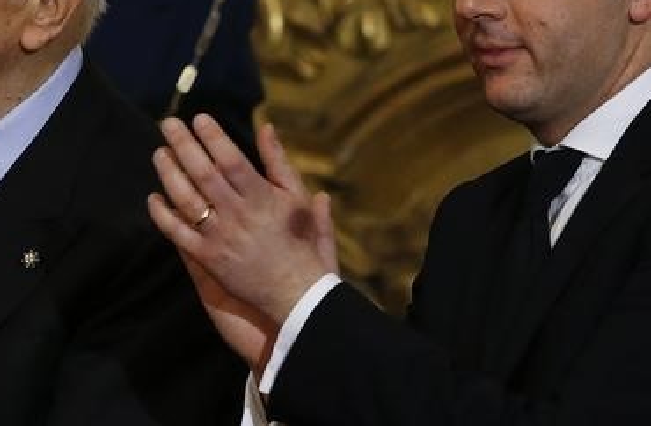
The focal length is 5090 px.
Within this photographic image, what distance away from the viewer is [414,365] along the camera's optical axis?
4323 mm

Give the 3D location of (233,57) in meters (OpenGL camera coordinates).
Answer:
(-0.13, 0.21, -6.96)

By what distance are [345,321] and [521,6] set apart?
0.41m

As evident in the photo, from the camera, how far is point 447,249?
4.94m

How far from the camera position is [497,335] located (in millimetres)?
4599

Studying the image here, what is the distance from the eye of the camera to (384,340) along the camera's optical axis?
171 inches

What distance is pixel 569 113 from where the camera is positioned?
472cm

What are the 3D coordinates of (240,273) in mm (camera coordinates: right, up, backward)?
(-74, -52, -4394)

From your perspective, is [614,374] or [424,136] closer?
[614,374]

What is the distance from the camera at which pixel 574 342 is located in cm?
443

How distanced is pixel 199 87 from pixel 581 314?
2.46m

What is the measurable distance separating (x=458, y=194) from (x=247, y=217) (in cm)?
68

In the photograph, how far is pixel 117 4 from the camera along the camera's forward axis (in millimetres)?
6816

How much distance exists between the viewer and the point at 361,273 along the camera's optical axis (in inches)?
299

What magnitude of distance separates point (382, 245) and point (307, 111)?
0.31 m

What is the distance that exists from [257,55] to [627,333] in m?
3.62

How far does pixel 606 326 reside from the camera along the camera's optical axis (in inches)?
171

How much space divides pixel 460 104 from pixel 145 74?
40.8 inches

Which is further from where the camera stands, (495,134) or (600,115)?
(495,134)

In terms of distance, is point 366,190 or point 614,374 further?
point 366,190

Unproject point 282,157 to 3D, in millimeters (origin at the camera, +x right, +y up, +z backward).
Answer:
(-38, 49, -4485)
